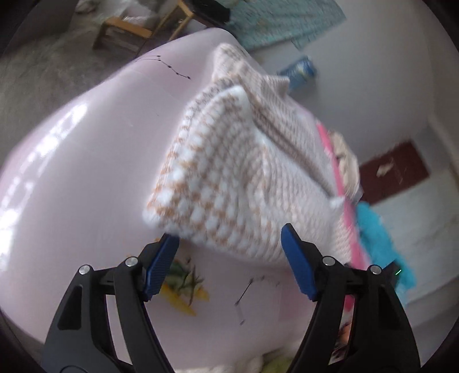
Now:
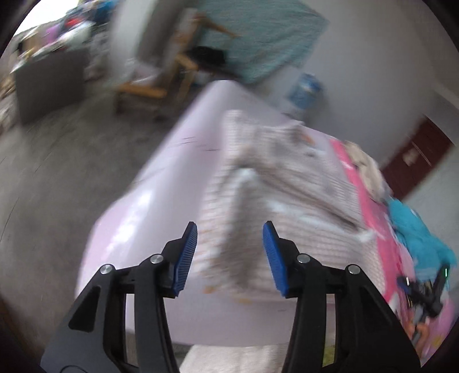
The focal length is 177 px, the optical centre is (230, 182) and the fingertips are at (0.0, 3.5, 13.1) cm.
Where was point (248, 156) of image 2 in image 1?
[237, 82]
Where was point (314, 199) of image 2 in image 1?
[296, 153]
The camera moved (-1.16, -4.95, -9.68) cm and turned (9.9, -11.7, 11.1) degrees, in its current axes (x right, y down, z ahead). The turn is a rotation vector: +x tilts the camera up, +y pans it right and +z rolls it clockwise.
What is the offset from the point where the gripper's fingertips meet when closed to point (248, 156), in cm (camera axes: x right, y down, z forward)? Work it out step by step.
Match in image 1: (237, 82)
Lens distortion: too large to triangulate
Depth ≈ 31.3 cm
Right of the camera ≈ 3.2 cm
Down from the camera ≈ -4.8 cm
Offset = (right, down, depth) − fingertips = (3.2, -4.8, 31.3) − (0.0, 3.5, 13.1) = (3.2, -8.3, 18.2) cm
Between the fingers? no
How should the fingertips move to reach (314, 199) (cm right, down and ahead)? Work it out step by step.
Match in image 1: (296, 153)
Lens distortion: too large to triangulate
Depth ≈ 32.2 cm
Right of the camera ≈ 16.6 cm
Down from the camera ≈ 3.4 cm
Offset = (right, down, depth) − fingertips = (16.6, 3.4, 32.2) − (0.0, 3.5, 13.1) = (16.6, -0.1, 19.1) cm
Between the fingers? no
